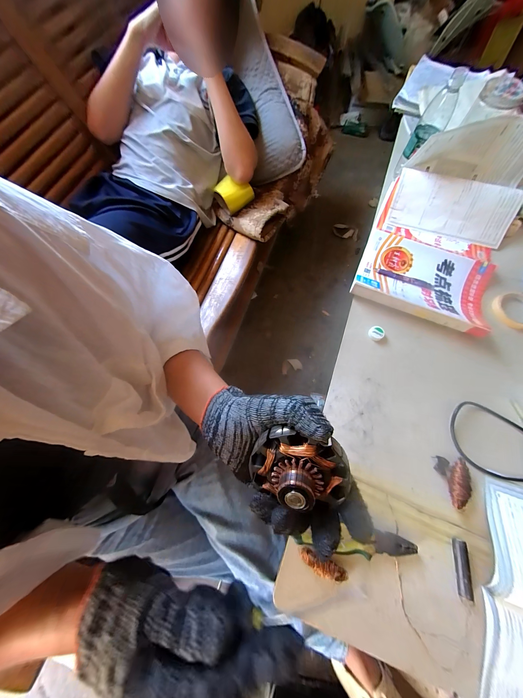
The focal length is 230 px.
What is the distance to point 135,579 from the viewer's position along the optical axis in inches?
6.43

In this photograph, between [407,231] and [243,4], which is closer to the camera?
[407,231]

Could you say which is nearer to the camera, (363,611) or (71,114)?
(363,611)

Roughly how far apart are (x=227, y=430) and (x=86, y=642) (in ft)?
0.509

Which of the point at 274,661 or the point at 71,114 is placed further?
the point at 71,114

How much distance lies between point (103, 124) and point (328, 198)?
0.961m

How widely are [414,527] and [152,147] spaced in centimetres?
107.1

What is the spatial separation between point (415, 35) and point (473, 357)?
1386 mm

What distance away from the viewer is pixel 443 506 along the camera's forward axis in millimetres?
403

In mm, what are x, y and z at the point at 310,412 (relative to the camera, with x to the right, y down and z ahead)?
(35, 46, 166)

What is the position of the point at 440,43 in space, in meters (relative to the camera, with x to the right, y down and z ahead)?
(0.774, -1.319, 0.993)

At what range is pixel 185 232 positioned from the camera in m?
0.644

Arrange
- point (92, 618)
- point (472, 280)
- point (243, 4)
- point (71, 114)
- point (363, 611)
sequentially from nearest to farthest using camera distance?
point (92, 618), point (363, 611), point (472, 280), point (71, 114), point (243, 4)

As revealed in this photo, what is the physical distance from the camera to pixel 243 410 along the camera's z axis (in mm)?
199

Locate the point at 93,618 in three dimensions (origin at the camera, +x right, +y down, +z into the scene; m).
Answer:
(-0.114, 0.182, 0.156)

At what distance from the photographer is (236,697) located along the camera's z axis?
0.395ft

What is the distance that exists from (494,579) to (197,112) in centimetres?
125.9

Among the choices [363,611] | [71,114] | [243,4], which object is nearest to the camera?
[363,611]

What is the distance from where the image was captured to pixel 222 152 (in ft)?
2.367

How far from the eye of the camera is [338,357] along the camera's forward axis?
0.498 metres

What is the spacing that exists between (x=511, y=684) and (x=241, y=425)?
1.843ft

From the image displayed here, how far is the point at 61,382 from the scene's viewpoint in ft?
0.566

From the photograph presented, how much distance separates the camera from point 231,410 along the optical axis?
20.8 centimetres
